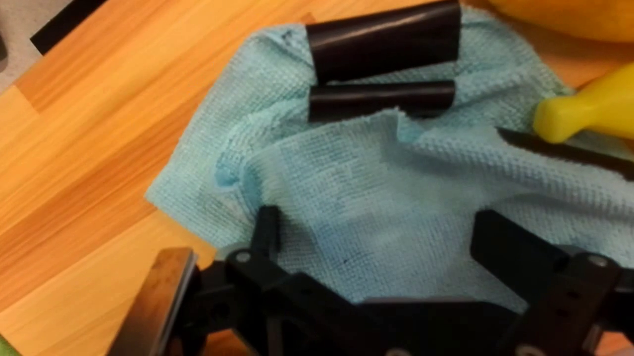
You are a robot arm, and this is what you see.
- Tell me if the desk at 99,148 is beyond 9.4 inches from the camera.
Options: No | Yes
- No
- How far off is the blue towel at 347,172 from whoever took this picture?
Options: 5.8 inches | 4.1 inches | 2.9 inches
- 5.8 inches
- Q: distance between the desk at 99,148 and the blue towel at 347,172?
Options: 2.2 inches | 0.5 inches | 1.1 inches | 4.4 inches
- 4.4 inches
- Is the spot at 75,179 in front of the spot at 447,144, as seen from the camera?
Options: No | Yes
- No
- Of the spot at 508,93 and the spot at 296,222, which sits deeper in the scene?
Options: the spot at 296,222 | the spot at 508,93
- the spot at 296,222
- What's the camera depth reading for the spot at 84,137?
Options: 3.0 inches | 6.4 inches | 0.7 inches | 1.5 inches
- 6.4 inches
- The spot at 447,144 to the spot at 508,93, how far?
Options: 0.6 inches | 1.1 inches
- 1.1 inches
- So how far away from us is the spot at 286,43 in this picture?
Options: 11.2 inches | 24.2 inches | 5.2 inches | 2.4 inches
- 5.2 inches
